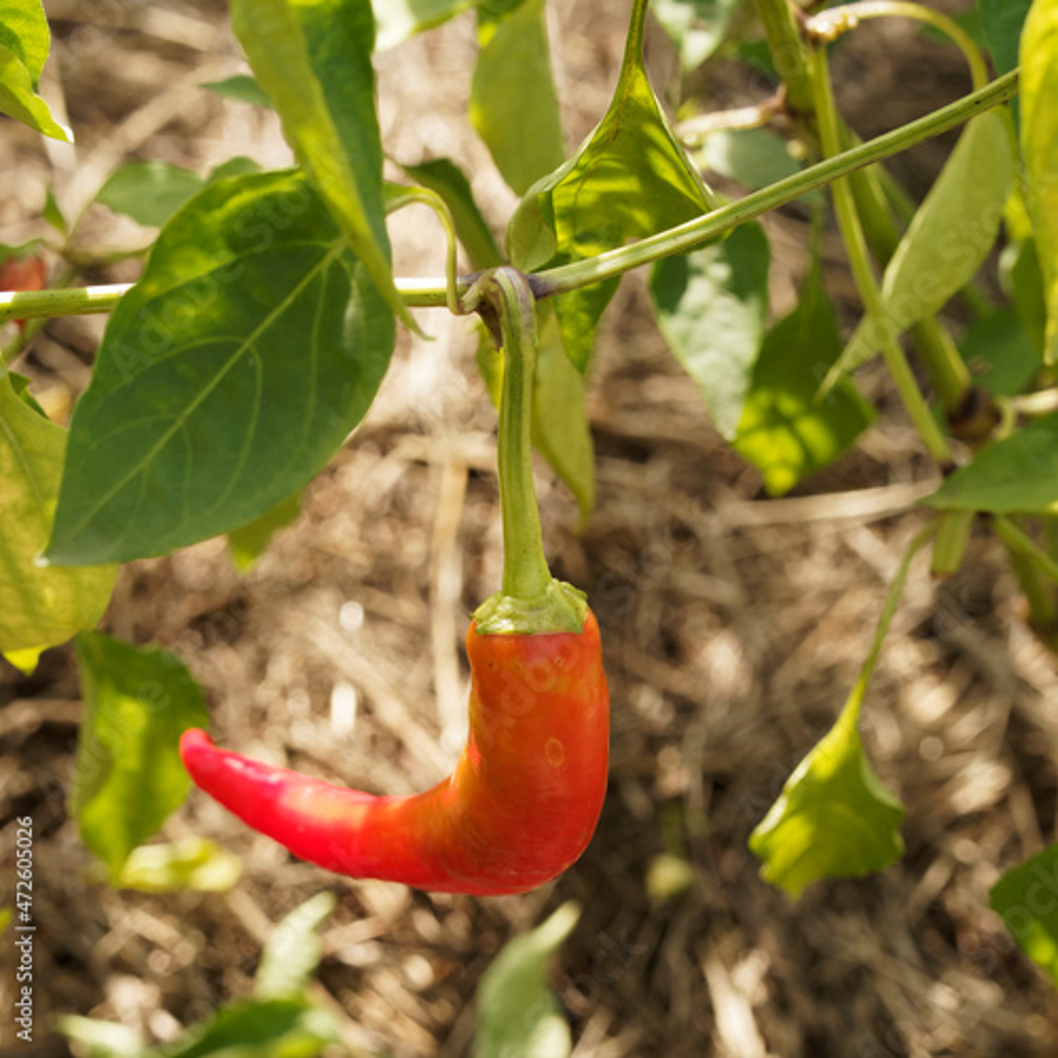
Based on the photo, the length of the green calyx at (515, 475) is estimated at 0.058 m.
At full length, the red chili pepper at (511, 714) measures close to 0.104 m.
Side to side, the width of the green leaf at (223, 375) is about 0.042 m.
